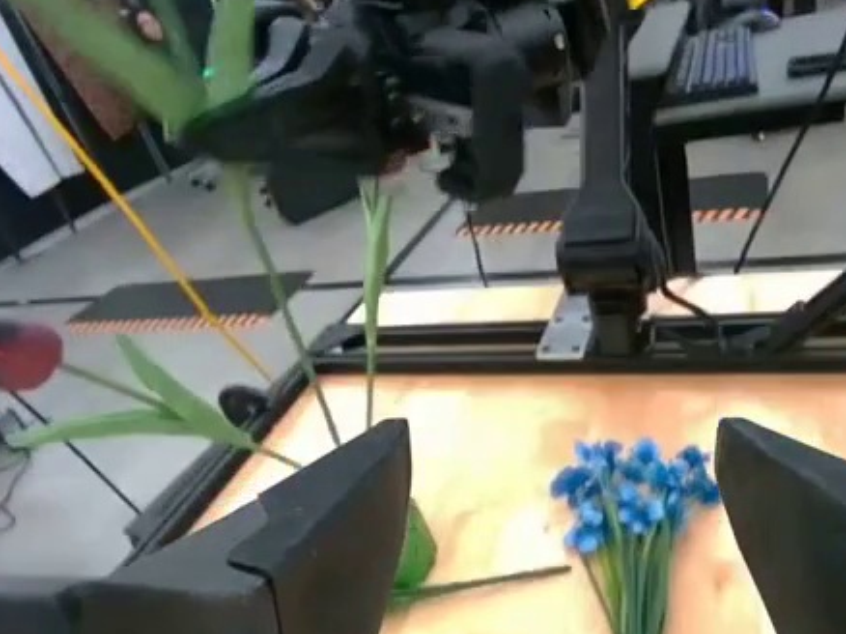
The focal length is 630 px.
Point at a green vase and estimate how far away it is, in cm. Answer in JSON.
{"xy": [418, 555], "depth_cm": 46.3}
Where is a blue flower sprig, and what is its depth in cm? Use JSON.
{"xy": [638, 489], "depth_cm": 45.8}
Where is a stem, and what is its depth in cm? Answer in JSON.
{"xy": [234, 174], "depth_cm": 25.7}
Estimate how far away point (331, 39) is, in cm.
25.7
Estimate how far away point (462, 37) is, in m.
0.231
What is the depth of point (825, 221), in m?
2.608
